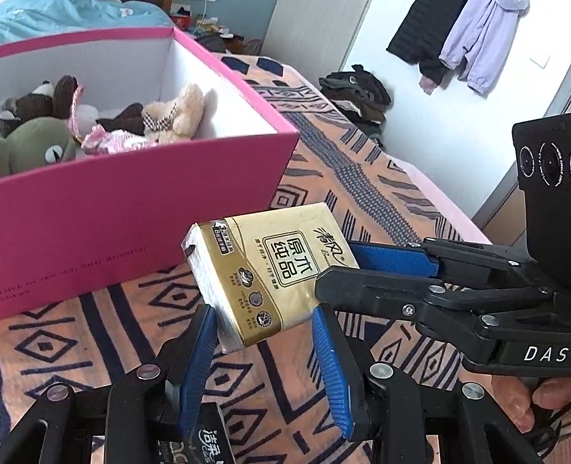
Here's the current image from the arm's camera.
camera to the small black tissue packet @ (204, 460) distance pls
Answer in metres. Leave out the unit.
0.119

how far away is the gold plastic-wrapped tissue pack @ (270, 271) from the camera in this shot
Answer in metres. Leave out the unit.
0.122

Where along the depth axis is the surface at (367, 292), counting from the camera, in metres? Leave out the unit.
0.114

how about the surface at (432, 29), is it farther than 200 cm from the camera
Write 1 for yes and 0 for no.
0

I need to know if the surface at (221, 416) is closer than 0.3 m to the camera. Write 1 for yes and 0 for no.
1

